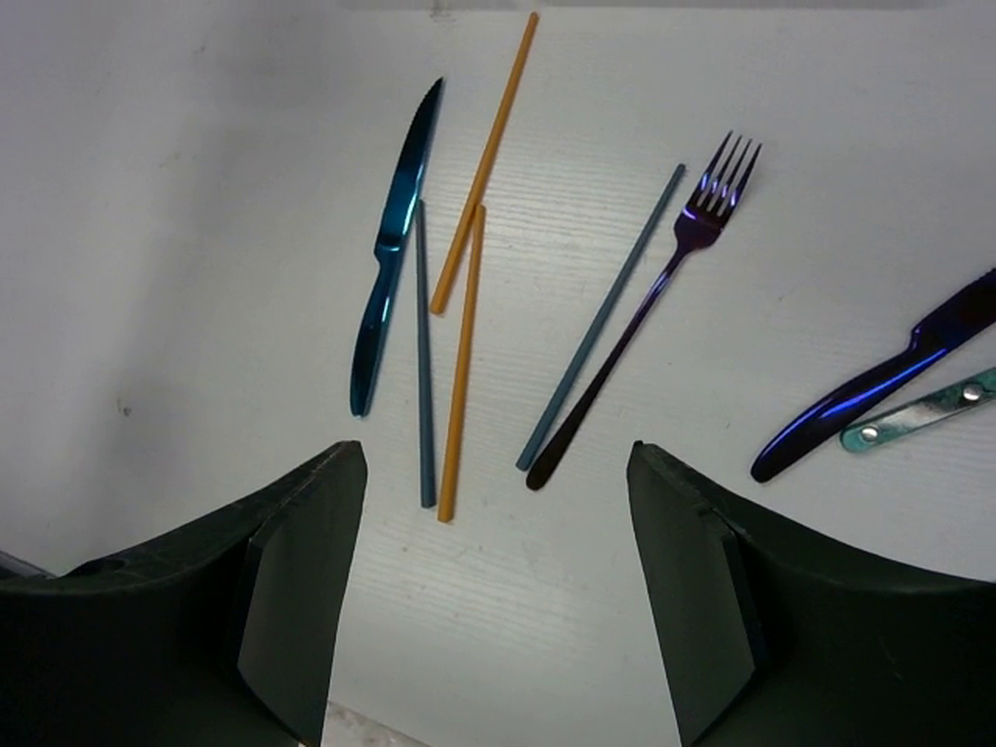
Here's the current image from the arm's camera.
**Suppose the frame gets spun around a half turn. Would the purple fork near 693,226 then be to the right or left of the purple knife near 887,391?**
right

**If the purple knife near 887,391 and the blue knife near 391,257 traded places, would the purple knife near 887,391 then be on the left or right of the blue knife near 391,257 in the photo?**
left

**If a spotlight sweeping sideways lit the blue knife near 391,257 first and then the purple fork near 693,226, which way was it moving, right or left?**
right

